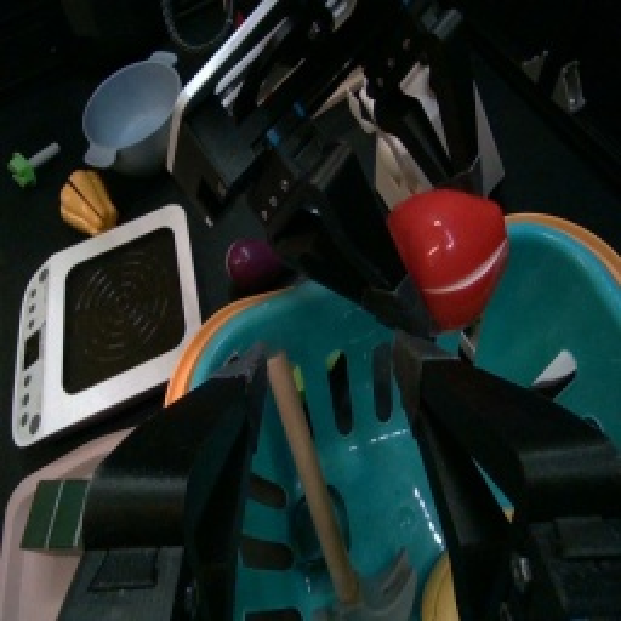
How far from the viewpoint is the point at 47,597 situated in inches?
11.58

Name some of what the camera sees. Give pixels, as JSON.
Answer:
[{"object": "wooden stick", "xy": [304, 476]}, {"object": "apple", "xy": [447, 243]}]

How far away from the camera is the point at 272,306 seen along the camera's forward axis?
22.4cm

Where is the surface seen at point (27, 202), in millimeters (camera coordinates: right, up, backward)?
(-384, 107, -508)

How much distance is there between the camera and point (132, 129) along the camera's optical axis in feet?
1.70

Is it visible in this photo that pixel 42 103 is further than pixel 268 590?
Yes

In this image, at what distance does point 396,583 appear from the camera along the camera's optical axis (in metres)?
0.26

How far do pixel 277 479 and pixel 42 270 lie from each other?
1.023 ft

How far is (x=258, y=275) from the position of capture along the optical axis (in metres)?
0.37

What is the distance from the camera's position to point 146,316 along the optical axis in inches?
14.10

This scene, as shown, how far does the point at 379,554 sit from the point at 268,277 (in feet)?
0.68

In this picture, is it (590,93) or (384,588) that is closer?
(384,588)

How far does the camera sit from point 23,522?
1.042 feet

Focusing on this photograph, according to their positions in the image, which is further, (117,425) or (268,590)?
(117,425)

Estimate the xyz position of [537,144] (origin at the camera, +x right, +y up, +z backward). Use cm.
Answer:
(25.5, 14.0, -42.8)

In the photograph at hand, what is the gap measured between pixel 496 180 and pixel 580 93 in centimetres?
13.9

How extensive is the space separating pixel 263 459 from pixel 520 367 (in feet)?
0.60

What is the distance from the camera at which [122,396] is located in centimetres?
32.7
